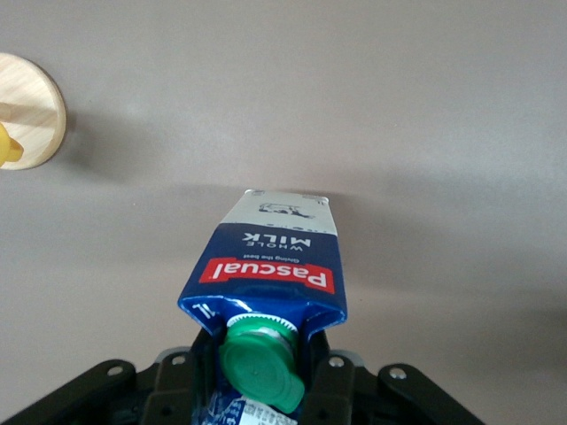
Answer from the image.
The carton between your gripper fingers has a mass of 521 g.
Operator: Report the depth value at the green cap at pixel [259, 363]. (in inches) A rough figure will do. Leave out the unit.
Robot: 5
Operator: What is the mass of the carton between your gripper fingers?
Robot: The carton has a mass of 521 g.
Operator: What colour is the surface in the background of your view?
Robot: Grey
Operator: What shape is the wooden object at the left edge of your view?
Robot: Round, like a disc
Operator: Measure point [377, 351] to the green cap at pixel [259, 363], straight line. (in inches) A rough figure will do. Leave out the unit.
Robot: 14
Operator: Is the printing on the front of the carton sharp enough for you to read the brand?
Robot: Yes, the large brand lettering is clear enough to read, though it appears upside down.
Operator: Find the distance between the milk at pixel [269, 260] and point [17, 405]. (in inches) A rough figure will do. Leave out the unit.
Robot: 21
